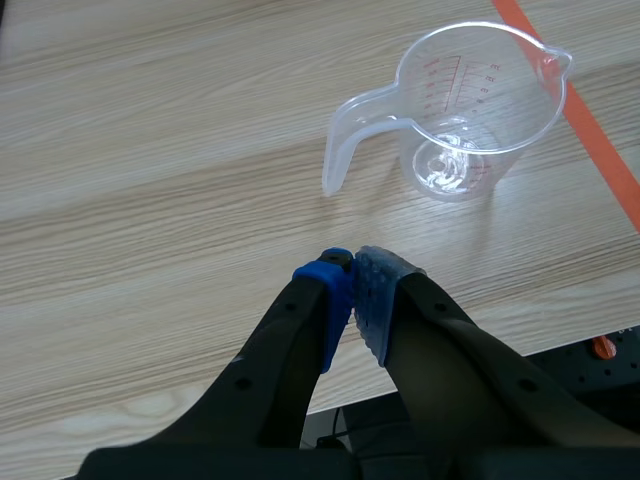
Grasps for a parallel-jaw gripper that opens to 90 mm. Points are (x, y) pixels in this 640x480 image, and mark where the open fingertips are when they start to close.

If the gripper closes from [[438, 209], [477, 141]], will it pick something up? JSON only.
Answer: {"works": true}

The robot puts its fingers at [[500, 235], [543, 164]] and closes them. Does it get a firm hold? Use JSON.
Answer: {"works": false, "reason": "finger_hits_object"}

